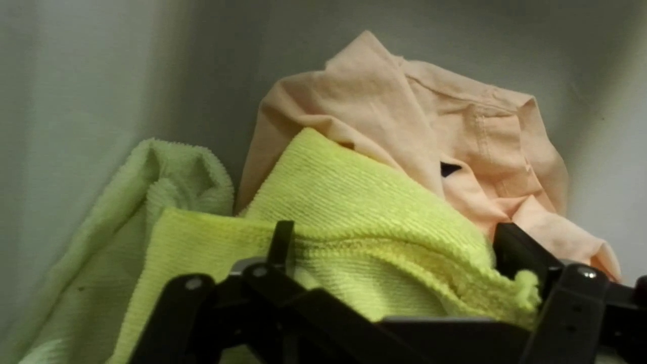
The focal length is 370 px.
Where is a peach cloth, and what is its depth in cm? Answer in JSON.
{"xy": [414, 115], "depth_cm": 17.2}
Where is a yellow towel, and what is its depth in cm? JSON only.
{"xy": [398, 256], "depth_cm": 14.2}
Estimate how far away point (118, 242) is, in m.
0.173
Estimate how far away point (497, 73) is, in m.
0.181
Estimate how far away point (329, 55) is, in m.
0.177
